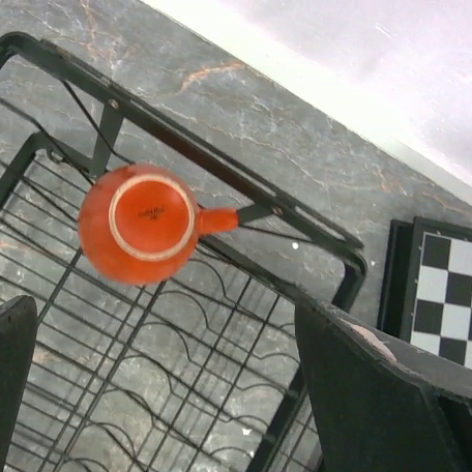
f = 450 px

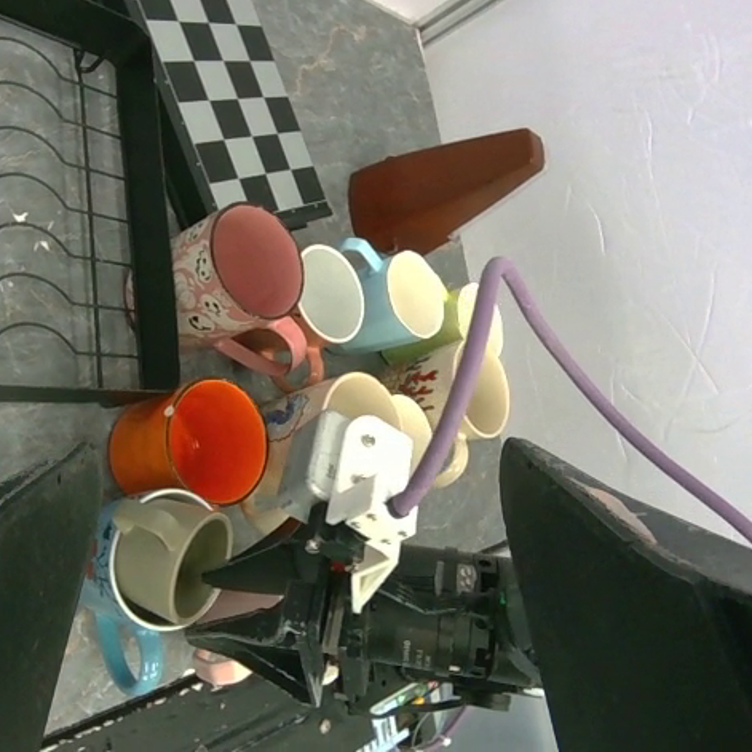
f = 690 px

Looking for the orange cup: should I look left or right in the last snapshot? Left.
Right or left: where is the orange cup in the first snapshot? Left.
